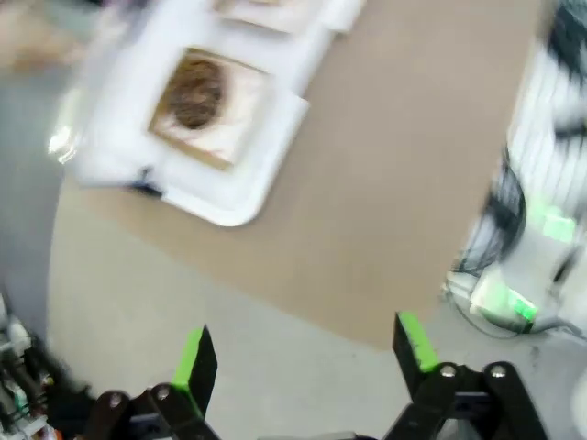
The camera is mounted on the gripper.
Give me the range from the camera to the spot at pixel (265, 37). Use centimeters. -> That's 38 cm.
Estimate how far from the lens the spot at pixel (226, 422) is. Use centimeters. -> Somewhere near 151 cm.
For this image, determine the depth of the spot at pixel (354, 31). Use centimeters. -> 37 cm, roughly.
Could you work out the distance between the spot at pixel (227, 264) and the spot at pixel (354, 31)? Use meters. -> Best guess: 0.35 m.
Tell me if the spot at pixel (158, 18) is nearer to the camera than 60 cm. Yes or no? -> yes
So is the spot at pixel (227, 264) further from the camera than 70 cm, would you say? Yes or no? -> no
